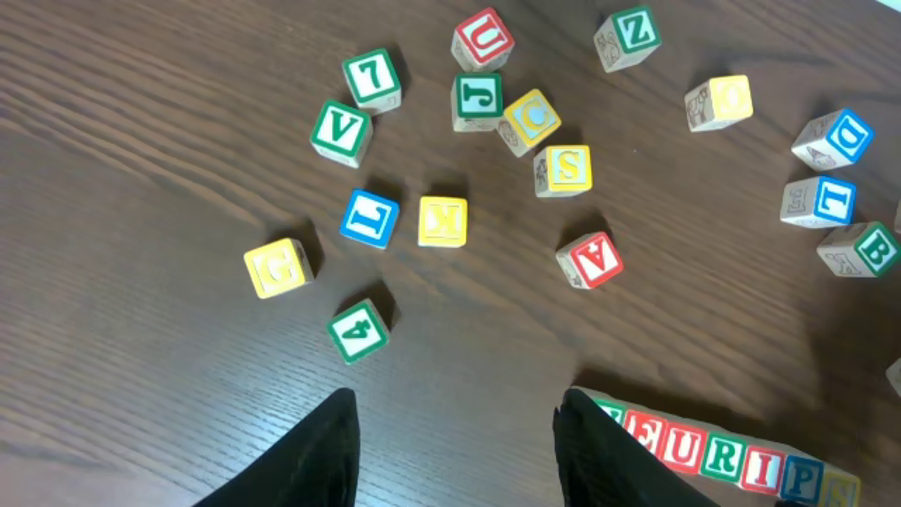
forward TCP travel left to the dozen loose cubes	201 millimeters.
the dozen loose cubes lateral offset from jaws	Left: 6 millimeters.
